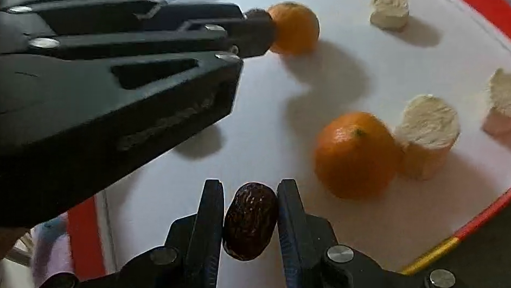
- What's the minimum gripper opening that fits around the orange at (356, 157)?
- 1.3 in
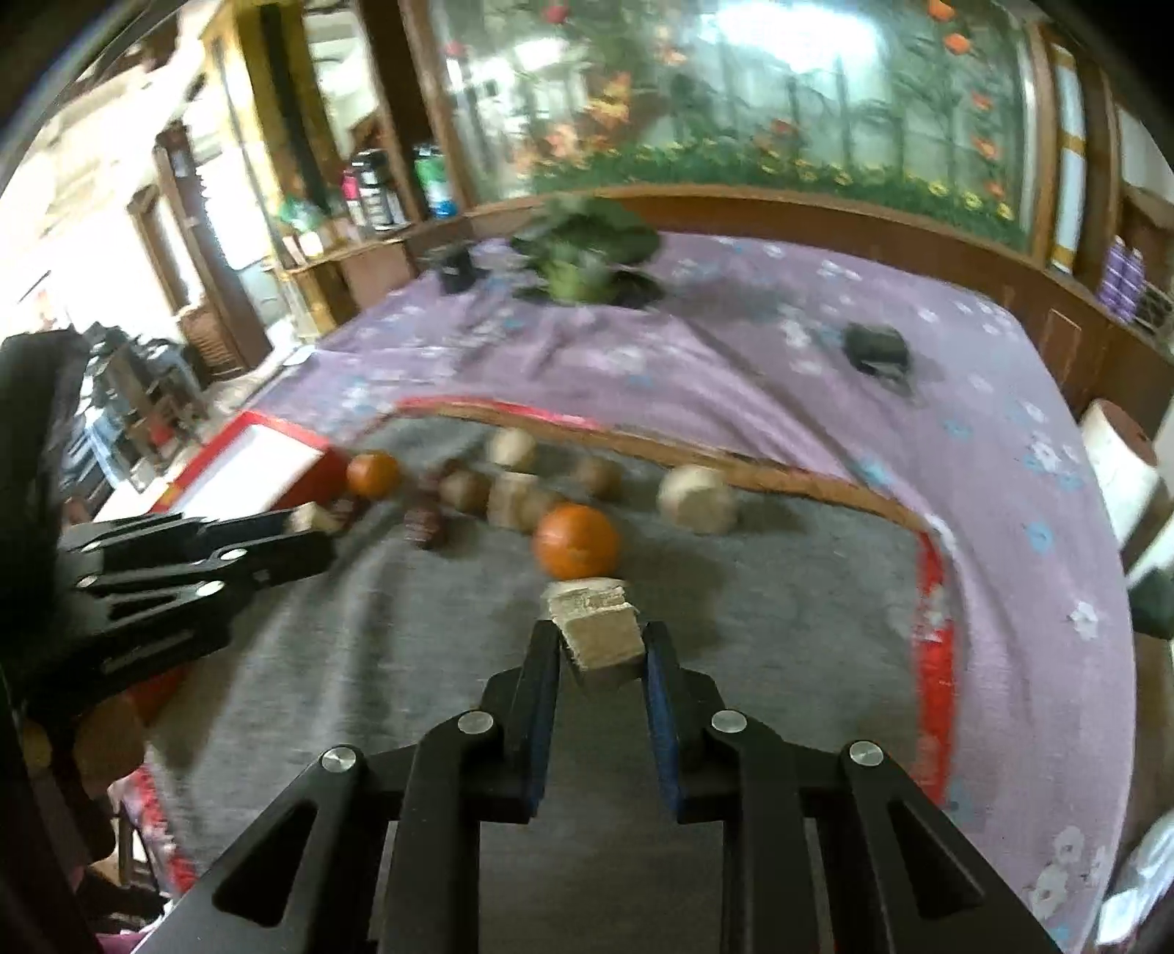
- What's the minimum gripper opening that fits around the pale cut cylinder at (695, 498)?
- 1.4 in
